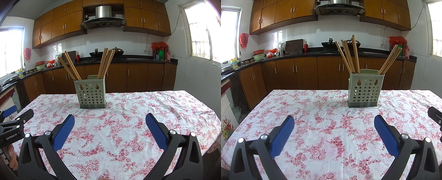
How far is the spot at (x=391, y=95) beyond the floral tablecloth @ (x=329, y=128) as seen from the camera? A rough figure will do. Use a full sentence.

The additional distance from the camera to the spot at (x=391, y=95), beyond the floral tablecloth @ (x=329, y=128), is 180 millimetres.

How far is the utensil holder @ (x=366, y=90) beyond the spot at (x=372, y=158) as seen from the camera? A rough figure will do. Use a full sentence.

The additional distance from the camera to the utensil holder @ (x=366, y=90), beyond the spot at (x=372, y=158), is 173 millimetres.

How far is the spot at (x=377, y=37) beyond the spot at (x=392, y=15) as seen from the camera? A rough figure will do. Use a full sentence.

The additional distance from the camera to the spot at (x=377, y=37), beyond the spot at (x=392, y=15), is 548 millimetres.

